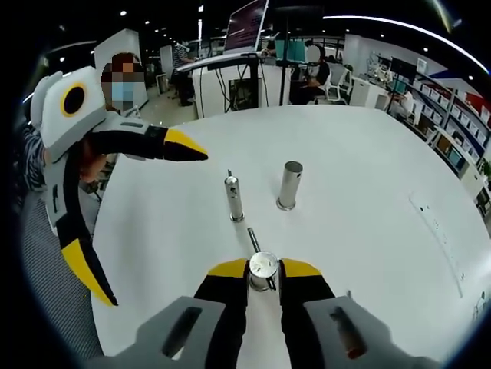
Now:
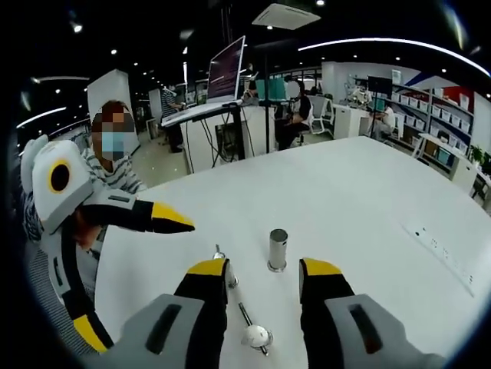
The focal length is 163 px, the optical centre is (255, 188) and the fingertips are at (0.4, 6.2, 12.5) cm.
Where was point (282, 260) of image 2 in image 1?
[292, 199]
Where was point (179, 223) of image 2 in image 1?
[192, 149]
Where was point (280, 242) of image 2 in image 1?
[295, 173]
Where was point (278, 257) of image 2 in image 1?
[289, 193]
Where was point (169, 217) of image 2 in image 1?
[183, 142]
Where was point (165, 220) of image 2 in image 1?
[178, 144]
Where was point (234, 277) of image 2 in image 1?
[241, 212]
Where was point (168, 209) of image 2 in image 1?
[182, 134]
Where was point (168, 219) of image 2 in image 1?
[181, 144]
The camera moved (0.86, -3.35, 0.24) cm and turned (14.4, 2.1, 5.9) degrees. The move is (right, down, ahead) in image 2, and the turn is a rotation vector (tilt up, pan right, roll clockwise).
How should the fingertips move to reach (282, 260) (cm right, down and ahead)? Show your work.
In image 1: (292, 199)
Lens distortion: too large to triangulate
Estimated depth ~ 18.3 cm
Right of the camera ~ 3.3 cm
Down from the camera ~ 8.9 cm
Offset = (right, down, depth) - fingertips = (3.3, 8.9, 18.3) - (0.4, 6.2, 12.5) = (2.9, 2.7, 5.8) cm
Would the fingertips close on that exact spot? no
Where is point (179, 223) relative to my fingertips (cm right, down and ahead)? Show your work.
In image 1: (192, 149)
Lens distortion: too large to triangulate
Estimated depth ~ 14.5 cm
Right of the camera ~ -7.4 cm
Down from the camera ~ 3.5 cm
Offset = (right, down, depth) - fingertips = (-7.4, 3.5, 14.5) - (0.4, 6.2, 12.5) = (-7.8, -2.7, 2.0) cm
Would the fingertips close on that exact spot? no
